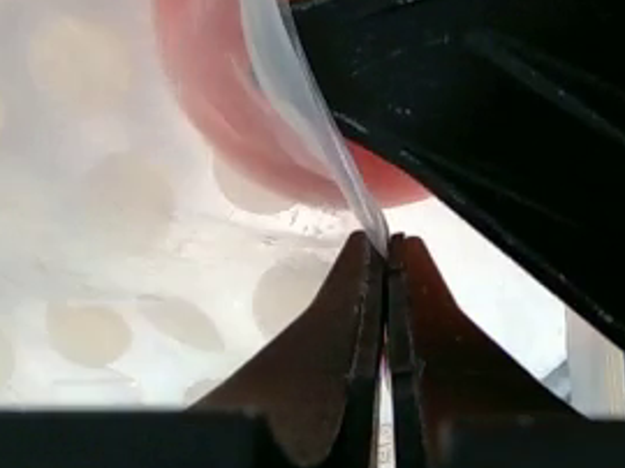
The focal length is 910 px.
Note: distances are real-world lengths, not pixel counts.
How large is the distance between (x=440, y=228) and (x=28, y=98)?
170mm

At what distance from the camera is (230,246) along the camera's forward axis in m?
0.346

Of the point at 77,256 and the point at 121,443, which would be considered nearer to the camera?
the point at 121,443

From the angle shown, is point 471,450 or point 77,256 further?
point 77,256

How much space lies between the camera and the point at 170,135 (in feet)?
1.056

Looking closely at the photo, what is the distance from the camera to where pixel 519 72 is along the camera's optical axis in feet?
0.350

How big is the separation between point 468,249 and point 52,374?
173 mm

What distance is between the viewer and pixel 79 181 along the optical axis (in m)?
0.332

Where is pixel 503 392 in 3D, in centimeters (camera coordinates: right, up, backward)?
(1.7, -1.4, -8.2)

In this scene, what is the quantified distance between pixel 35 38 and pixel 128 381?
0.131m

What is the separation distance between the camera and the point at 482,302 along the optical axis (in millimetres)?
399

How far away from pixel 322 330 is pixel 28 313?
265 mm

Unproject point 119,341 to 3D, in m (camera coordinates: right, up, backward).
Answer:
(-0.071, -0.039, -0.351)

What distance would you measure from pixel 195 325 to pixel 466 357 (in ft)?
0.892

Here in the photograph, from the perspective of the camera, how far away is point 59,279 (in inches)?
13.51

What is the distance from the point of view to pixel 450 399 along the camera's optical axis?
0.080 m

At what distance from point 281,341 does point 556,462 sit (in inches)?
2.63

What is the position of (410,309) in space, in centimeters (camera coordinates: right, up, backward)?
(1.2, -0.9, -10.6)

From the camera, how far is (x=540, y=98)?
107 mm

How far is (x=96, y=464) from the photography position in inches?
1.32

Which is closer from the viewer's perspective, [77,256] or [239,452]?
[239,452]
